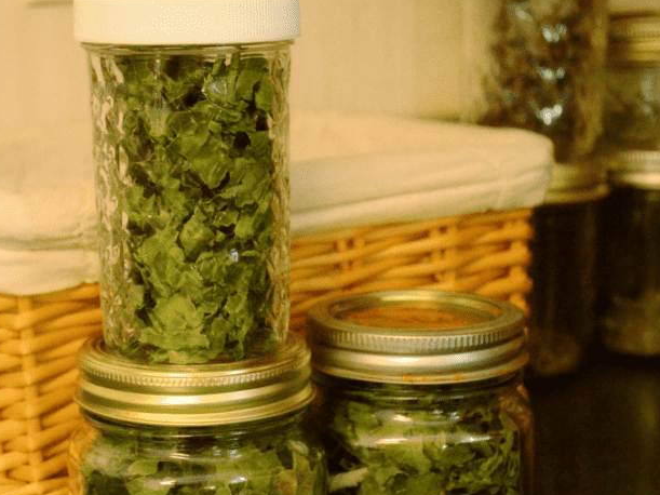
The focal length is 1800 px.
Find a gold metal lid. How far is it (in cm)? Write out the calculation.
Location: (194, 387)
Edges: (78, 390), (312, 385)
Apparent size = √((312 - 78)² + (390 - 385)²) = 234 px
True size ≈ 7.2 cm
Distance = focal length × true size / apparent size = 1800 × 7.2 / 234 = 55.4 cm
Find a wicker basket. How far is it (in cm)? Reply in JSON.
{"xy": [18, 364], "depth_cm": 60.7}
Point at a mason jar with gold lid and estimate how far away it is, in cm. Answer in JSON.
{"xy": [197, 486], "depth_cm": 55.3}
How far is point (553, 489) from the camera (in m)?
0.69
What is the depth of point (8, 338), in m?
0.60
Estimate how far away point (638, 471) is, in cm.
71.3
